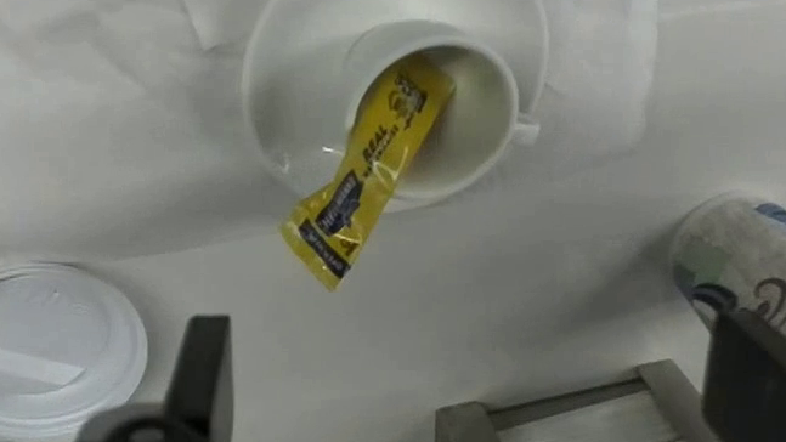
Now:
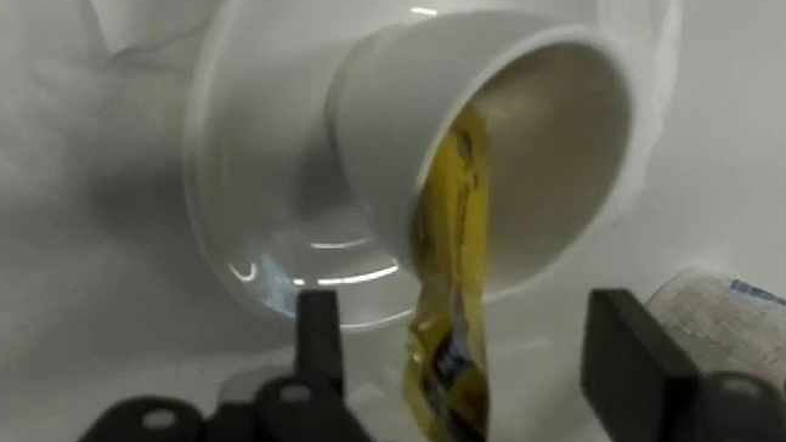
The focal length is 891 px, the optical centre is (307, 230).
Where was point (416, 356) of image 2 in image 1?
[305, 215]
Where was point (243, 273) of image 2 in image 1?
[282, 167]
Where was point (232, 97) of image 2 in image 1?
[276, 69]
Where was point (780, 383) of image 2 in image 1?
[754, 286]
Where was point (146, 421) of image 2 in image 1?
on the gripper
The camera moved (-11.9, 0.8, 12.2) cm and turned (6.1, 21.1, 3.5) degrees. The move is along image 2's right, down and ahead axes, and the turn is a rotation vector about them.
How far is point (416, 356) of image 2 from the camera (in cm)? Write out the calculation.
Match in image 1: (305, 215)
Lens distortion: small
Corrected for the turn = (305, 215) rotated by (-6.1, -21.1, -3.5) degrees = (-38, 324)
Disparity in x = -38 - 416 = -454 px
Pixels from centre = -38 - 307 = -345 px
Depth = (focal length · move right - pixels from centre · move ahead) / disparity = (891 · (-11.9) - (-345) · 12.2) / (-454) = (-10602.9 - (-4209)) / (-454) = -6393.9 / (-454) = 14.1 cm
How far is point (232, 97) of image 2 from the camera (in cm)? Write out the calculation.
Match in image 1: (276, 69)
Lens distortion: small
Corrected for the turn = (276, 69) rotated by (-6.1, -21.1, -3.5) degrees = (-78, 170)
Disparity in x = -78 - 232 = -310 px
Pixels from centre = -78 - 307 = -385 px
Depth = (focal length · move right - pixels from centre · move ahead) / disparity = (891 · (-11.9) - (-385) · 12.2) / (-310) = (-10602.9 - (-4697)) / (-310) = -5905.9 / (-310) = 19.1 cm
